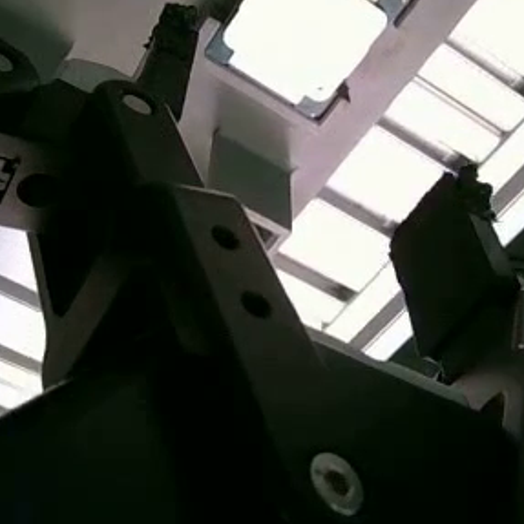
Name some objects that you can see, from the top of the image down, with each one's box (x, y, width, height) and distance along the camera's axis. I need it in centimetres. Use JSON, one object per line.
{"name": "white square object", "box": [327, 126, 115, 95], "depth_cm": 29.2}
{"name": "white square object", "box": [279, 199, 110, 91], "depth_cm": 31.0}
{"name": "white square object", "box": [278, 270, 67, 60], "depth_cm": 33.0}

